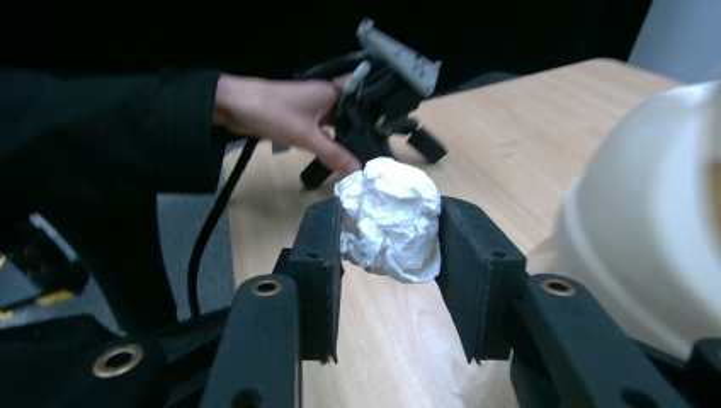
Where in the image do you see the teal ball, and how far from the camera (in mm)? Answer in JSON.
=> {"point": null, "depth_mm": null}
